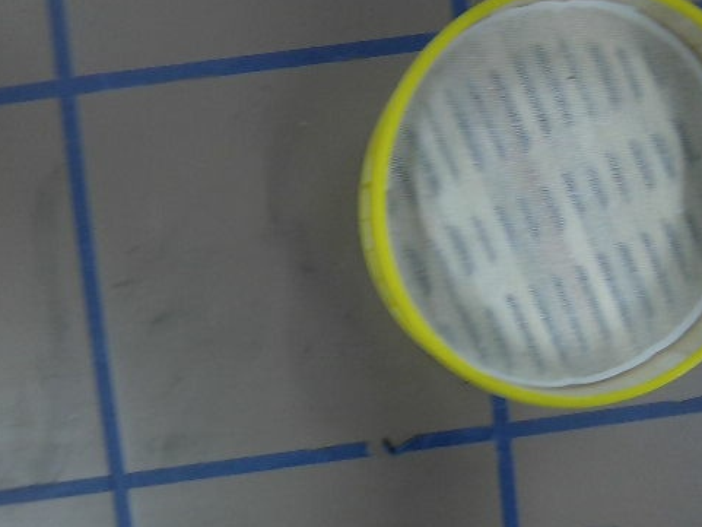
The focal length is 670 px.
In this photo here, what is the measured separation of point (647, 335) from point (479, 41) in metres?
0.20

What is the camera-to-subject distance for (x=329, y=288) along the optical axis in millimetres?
409

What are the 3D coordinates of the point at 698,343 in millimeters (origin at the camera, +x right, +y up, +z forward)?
(195, -45, 384)

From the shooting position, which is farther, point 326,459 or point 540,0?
point 326,459

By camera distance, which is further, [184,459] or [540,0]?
[184,459]

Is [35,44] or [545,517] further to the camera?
[545,517]

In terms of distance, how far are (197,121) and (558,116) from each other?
210 millimetres

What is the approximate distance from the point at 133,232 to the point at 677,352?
32.4 centimetres

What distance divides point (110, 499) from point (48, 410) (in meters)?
0.07

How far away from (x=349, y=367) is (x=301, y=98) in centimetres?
16.4

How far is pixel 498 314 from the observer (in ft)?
1.29

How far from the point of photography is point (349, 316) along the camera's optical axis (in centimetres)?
41.0

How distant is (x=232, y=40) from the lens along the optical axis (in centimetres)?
40.0

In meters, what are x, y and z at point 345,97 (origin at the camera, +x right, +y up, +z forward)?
(-0.004, 0.099, 0.407)

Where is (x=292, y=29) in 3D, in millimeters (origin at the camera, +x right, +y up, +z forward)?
(-35, 137, 402)

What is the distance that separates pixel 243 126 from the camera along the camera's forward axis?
0.40 meters

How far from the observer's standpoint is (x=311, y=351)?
409 millimetres

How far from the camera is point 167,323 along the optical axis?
0.40m

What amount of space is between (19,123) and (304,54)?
172 millimetres

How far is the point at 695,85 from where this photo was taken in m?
0.40

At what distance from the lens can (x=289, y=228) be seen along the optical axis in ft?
1.33
